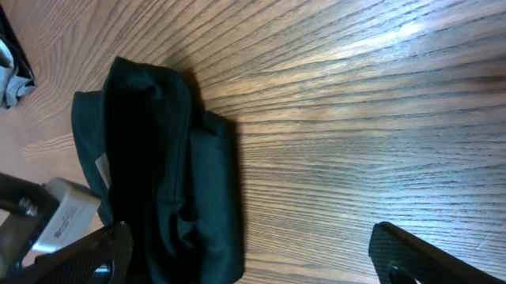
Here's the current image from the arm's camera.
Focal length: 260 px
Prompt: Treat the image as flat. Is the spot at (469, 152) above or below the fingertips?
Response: Above

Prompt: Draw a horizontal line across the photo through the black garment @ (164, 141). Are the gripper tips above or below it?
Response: Below

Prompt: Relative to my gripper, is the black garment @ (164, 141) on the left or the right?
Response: Left

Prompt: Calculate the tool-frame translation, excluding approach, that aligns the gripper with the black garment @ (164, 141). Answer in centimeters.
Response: 7.8 cm left, then 2.4 cm down

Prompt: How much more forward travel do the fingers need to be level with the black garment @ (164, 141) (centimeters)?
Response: 13.4 cm

